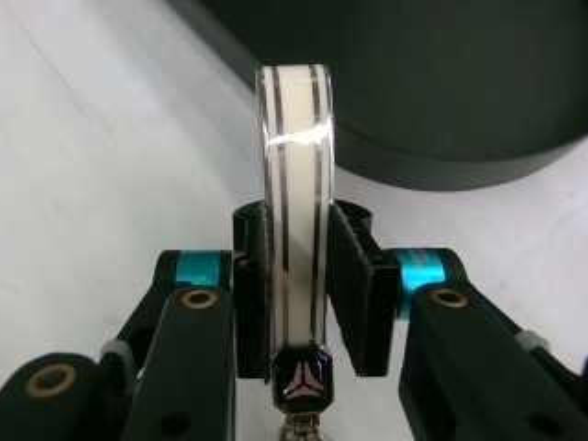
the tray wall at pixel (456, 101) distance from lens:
16.0 centimetres.
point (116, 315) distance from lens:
14.0 centimetres.
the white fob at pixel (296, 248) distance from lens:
9.6 centimetres.
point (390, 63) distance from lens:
16.5 centimetres.
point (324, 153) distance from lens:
9.3 centimetres.
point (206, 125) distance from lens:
16.0 centimetres.
